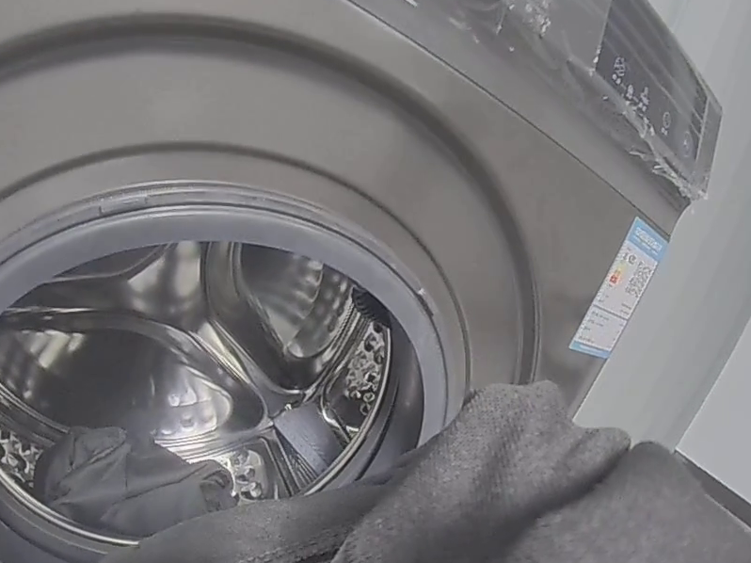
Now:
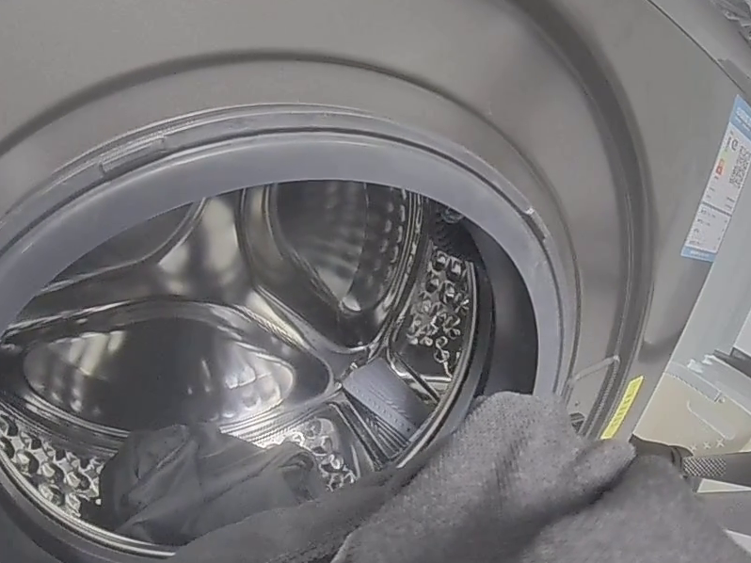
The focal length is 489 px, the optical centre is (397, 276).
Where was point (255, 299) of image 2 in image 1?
[208, 330]
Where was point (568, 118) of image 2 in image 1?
[465, 222]
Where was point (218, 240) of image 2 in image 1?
[184, 270]
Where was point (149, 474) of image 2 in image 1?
[82, 465]
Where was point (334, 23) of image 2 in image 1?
[282, 133]
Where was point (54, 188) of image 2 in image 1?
[65, 216]
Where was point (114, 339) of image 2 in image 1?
[74, 340]
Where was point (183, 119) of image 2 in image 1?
[163, 185]
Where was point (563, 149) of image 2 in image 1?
[459, 246]
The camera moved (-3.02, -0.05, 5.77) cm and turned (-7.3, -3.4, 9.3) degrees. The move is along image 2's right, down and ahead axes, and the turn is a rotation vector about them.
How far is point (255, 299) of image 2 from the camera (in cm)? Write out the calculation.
Same point in image 1: (208, 330)
Lens distortion: small
Corrected for the turn = (208, 330) rotated by (7.3, 3.4, -9.3) degrees = (248, 294)
Shift in x = 248 - 255 = -7 px, too small to triangulate
Depth ≈ 49.3 cm
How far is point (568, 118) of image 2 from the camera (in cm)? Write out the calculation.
Same point in image 1: (465, 222)
Lens distortion: too large to triangulate
Depth ≈ 20.5 cm
